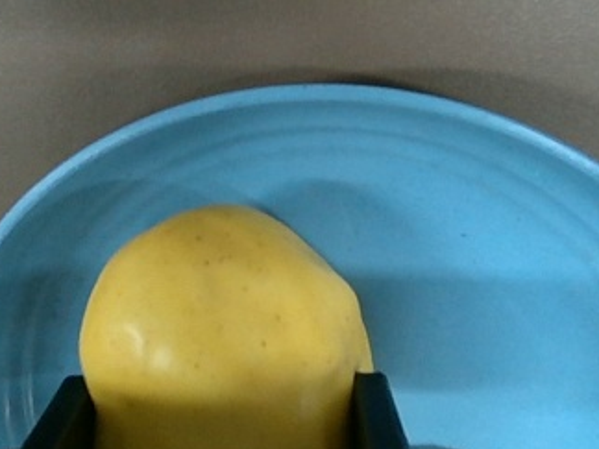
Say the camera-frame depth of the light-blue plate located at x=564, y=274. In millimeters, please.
Around 167 millimeters.
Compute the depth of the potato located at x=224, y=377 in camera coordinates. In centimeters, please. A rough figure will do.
I'd estimate 13 centimeters.
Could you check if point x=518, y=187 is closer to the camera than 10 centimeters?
No.
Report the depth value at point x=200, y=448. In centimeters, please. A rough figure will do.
It's 14 centimeters away.
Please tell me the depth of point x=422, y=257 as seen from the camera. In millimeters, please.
It's about 171 millimeters away.
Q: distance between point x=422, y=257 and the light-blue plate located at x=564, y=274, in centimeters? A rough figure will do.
About 3 centimeters apart.
